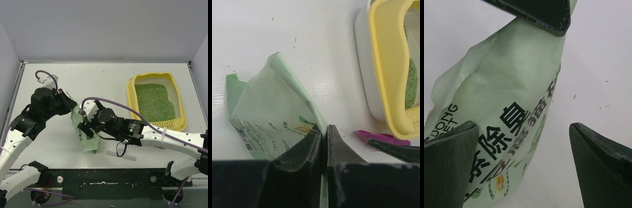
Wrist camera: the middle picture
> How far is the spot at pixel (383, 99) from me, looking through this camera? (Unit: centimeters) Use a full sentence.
The camera is separated from the spot at pixel (383, 99) by 42.0cm.
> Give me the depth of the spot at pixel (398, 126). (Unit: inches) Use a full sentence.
The camera sees the spot at pixel (398, 126) at a depth of 16.7in.
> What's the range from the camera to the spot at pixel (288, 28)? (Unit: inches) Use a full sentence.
From where the picture was taken, the spot at pixel (288, 28) is about 16.3in away.
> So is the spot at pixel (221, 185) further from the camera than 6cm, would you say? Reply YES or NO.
NO.
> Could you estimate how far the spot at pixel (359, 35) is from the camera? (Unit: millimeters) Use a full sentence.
Measured from the camera, the spot at pixel (359, 35) is 479mm away.
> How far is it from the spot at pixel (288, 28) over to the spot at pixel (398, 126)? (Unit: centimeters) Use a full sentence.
Measured point to point, the spot at pixel (288, 28) and the spot at pixel (398, 126) are 33.2cm apart.
